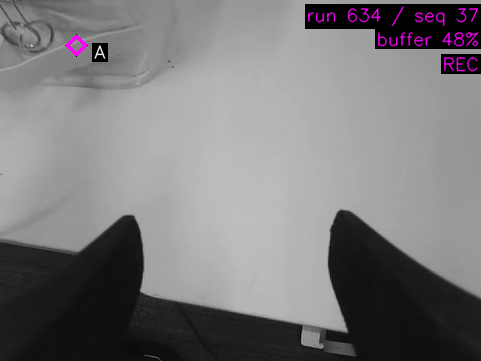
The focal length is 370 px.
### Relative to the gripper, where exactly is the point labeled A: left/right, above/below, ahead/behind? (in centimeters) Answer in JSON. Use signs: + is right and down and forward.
{"right_cm": -13.4, "down_cm": -3.6, "forward_cm": 23.6}

